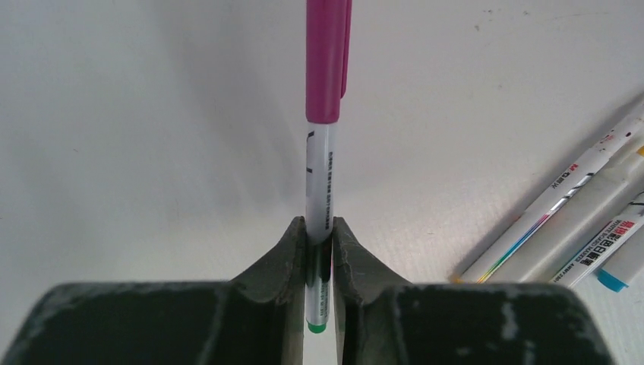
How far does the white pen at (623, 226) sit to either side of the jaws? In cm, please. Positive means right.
+15.1
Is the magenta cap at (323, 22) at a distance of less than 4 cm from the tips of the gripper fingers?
No
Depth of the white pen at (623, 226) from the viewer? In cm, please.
16.2
